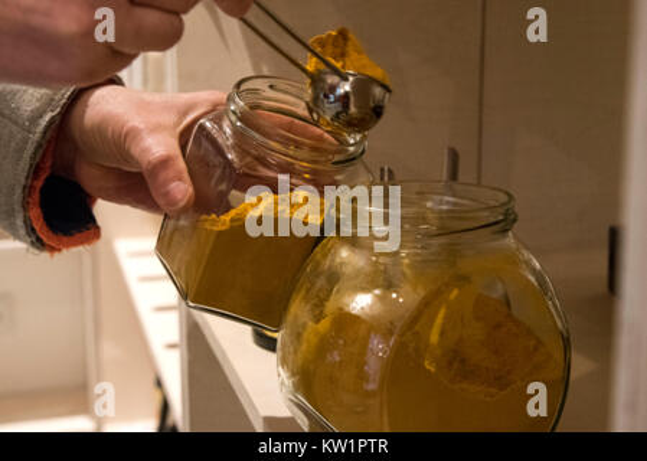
Distance (the jar opening at (428, 211), the glass jar at (428, 324)): 5 cm
distance between the point at (644, 92) and the point at (339, 317): 17 cm
the glass jar at (428, 324) range from camera: 48 cm
spatial distance the point at (467, 278) to the point at (531, 394): 5 cm
far object the point at (467, 278) vs the point at (644, 92): the point at (467, 278)
camera range to the point at (531, 394): 49 cm
